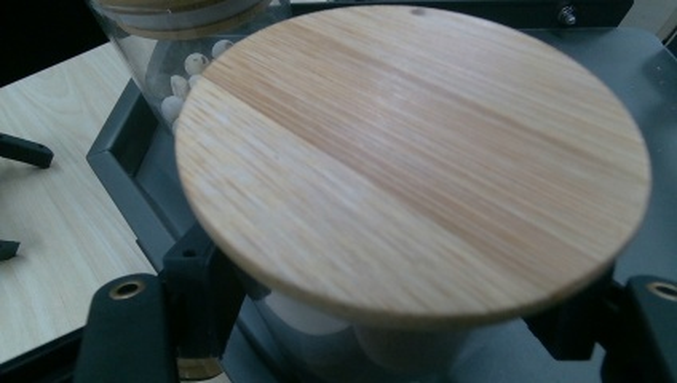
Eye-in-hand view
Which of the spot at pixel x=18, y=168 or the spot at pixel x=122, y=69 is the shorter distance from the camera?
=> The closer one is the spot at pixel x=18, y=168.
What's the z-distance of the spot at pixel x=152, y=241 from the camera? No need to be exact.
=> Estimated at 13 cm.
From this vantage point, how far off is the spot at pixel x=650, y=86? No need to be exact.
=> The camera is 20 cm from the spot at pixel x=650, y=86.
